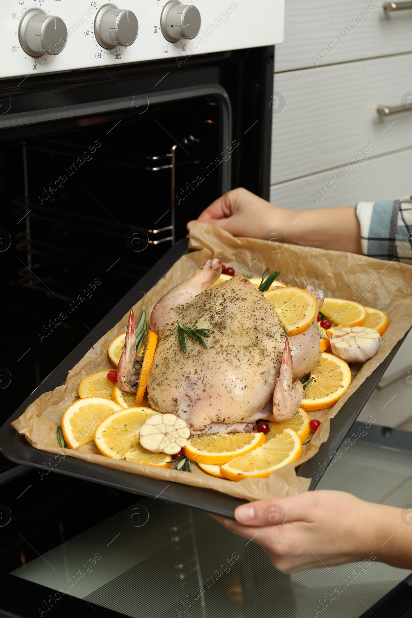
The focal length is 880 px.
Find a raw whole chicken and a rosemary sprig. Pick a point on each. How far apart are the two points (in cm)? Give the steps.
Raw whole chicken: at (228, 355), depth: about 83.4 cm
Rosemary sprig: at (141, 331), depth: about 94.5 cm
Difference in the image plane: about 9.3 cm
Depth difference = 94.5 - 83.4 = 11.1 cm
Total distance = sqrt(difference in the image plane^2 + depth difference^2) = sqrt(9.3^2 + 11.1^2) = 14.5 cm
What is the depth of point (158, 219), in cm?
106.2
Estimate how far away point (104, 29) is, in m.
0.794
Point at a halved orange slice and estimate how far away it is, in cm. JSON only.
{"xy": [221, 446], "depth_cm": 79.1}
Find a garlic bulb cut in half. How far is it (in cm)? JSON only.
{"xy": [355, 343], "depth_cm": 91.3}
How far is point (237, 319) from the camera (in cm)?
87.1
